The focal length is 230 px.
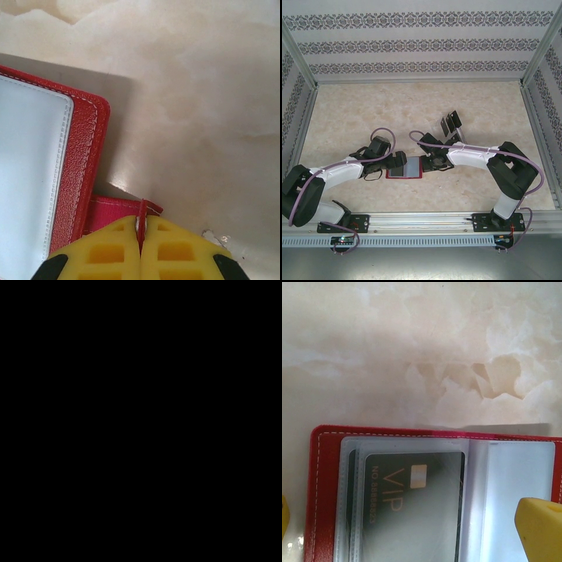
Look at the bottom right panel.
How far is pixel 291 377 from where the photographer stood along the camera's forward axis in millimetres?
89

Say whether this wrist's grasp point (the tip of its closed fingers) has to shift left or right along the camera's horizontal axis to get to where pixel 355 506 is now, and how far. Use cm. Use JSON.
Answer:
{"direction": "left", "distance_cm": 2.0}

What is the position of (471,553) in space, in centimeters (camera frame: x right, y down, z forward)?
(2.8, 7.5, 13.2)

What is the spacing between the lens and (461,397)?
0.133m

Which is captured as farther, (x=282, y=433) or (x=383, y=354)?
(x=383, y=354)

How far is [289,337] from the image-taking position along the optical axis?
8.8 cm

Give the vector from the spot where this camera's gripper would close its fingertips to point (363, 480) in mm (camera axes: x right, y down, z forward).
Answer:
(-17, -10, 3)

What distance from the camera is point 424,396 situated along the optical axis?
12.0 centimetres

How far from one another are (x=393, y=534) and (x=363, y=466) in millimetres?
36

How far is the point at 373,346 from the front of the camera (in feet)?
0.347

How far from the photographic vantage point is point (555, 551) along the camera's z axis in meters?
0.076

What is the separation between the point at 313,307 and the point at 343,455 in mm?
63

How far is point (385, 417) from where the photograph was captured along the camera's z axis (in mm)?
110

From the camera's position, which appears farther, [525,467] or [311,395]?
[525,467]

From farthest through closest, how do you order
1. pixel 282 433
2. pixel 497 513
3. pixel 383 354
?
pixel 497 513, pixel 383 354, pixel 282 433

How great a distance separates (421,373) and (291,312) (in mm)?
64

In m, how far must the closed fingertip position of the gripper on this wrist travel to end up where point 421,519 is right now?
0.022

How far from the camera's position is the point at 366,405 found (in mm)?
105

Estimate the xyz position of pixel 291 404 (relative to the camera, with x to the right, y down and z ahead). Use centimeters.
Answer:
(-5.4, -0.7, 8.9)

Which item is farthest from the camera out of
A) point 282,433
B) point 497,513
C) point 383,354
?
point 497,513

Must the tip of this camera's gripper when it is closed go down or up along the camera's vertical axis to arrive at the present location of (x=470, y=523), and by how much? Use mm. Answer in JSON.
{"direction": "down", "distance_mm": 21}

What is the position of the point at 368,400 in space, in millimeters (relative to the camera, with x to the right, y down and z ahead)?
(-25, -10, 106)

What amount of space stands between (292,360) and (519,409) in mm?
135

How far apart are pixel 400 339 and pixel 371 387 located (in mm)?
28

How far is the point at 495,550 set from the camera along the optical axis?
0.455ft

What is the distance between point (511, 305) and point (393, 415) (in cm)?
10.5

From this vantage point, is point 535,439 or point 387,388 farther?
point 535,439
